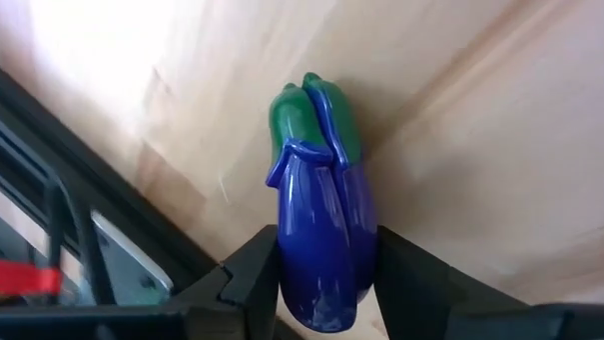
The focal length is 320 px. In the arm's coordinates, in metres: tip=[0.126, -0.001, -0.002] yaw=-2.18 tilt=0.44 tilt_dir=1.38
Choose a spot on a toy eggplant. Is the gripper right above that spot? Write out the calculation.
Toy eggplant: at (327, 224)
Spot straight below the gripper: (324, 239)
Error right in the picture ~ 0.007 m
Error up in the picture ~ 0.022 m
Picture right, in the arm's axes = (cos(yaw), sin(yaw)) = (cos(-2.18), sin(-2.18)) = (-0.572, -0.820)
Picture up, in the arm's axes = (-sin(yaw), cos(yaw)) = (0.820, -0.572)
Move = error right * picture right + error up * picture up = 0.007 * (-0.572, -0.820) + 0.022 * (0.820, -0.572) = (0.014, -0.018) m
New position = tip + move = (0.126, -0.001) + (0.014, -0.018) = (0.140, -0.019) m
Length of the move = sqrt(0.014**2 + (-0.018)**2) = 0.023 m
Lined up (within 0.02 m)? 0.023 >= 0.02, so no
